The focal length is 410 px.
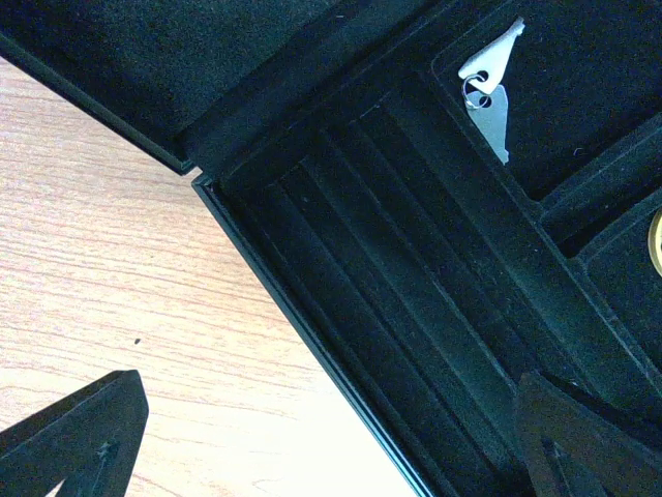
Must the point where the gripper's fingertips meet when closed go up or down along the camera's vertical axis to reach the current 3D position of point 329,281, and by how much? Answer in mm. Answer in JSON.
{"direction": "up", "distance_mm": 21}

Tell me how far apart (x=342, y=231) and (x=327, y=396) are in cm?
7.6

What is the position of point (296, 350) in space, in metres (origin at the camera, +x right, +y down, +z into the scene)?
(-0.014, 0.046, 0.186)

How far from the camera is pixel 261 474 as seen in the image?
18.9 centimetres

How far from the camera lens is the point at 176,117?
0.14m

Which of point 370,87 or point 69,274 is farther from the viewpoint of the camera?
point 69,274

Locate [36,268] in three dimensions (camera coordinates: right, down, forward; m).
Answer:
(-0.142, 0.009, 0.196)

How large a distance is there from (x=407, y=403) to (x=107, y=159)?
0.18 m

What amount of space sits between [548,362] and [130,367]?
0.615 ft

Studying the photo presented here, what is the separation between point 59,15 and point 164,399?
0.16 meters

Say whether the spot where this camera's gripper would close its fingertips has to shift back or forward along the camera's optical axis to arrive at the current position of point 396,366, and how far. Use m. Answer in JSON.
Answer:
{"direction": "forward", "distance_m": 0.076}

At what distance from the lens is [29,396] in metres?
0.20

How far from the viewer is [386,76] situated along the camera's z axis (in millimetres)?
156

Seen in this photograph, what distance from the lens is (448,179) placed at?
166mm

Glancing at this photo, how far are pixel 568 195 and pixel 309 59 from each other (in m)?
0.11

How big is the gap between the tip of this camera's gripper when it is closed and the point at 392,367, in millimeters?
82

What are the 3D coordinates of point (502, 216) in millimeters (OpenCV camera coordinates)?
(70, -13, 160)

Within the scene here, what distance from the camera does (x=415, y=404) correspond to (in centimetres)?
17.1

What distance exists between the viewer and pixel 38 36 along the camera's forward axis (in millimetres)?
97

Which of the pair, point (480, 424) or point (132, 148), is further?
point (132, 148)

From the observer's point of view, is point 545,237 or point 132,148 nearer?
point 545,237

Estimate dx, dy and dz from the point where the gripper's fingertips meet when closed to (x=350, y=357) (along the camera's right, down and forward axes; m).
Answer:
(0.009, 0.010, 0.072)

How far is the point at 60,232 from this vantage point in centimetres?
19.4

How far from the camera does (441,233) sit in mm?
169

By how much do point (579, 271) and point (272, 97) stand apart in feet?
0.43
